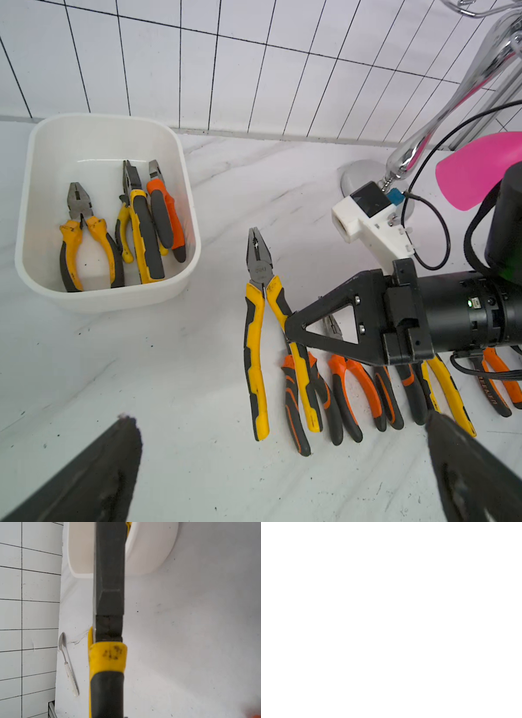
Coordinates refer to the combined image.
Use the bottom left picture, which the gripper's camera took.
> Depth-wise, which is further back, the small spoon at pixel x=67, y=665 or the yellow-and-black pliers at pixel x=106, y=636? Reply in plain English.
That would be the small spoon.
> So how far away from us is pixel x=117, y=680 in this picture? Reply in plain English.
I'd estimate 74 millimeters.
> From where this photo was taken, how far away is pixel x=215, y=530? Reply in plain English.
The camera is 166 millimeters from pixel x=215, y=530.
